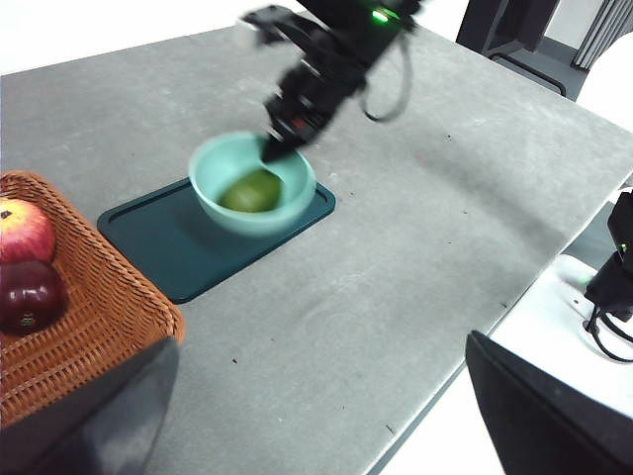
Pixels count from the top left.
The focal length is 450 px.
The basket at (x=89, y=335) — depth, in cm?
42.0 cm
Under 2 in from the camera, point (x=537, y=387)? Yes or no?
no
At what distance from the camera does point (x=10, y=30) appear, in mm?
661 mm
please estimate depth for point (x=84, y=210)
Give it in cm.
53.5 cm
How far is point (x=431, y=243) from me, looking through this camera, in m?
0.586 m
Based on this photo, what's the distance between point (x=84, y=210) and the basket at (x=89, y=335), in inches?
7.1 in
